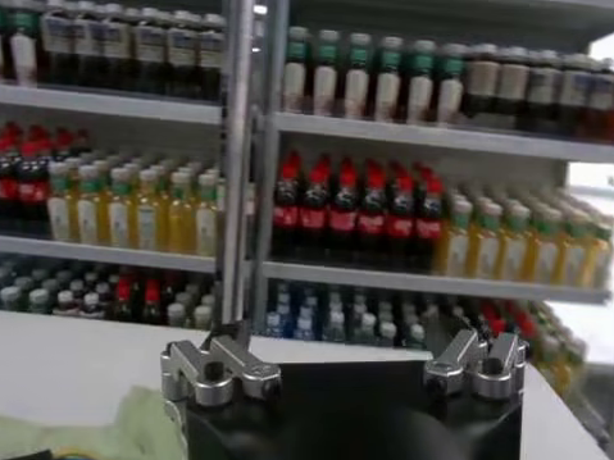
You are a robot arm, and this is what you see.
The surface at 535,121 is more remote from the camera than the surface at 244,98 by 133 millimeters.
The camera sees the surface at 268,212 at a depth of 1043 millimeters.
Measured from the camera, the surface at 51,54 is 1007 millimeters away.
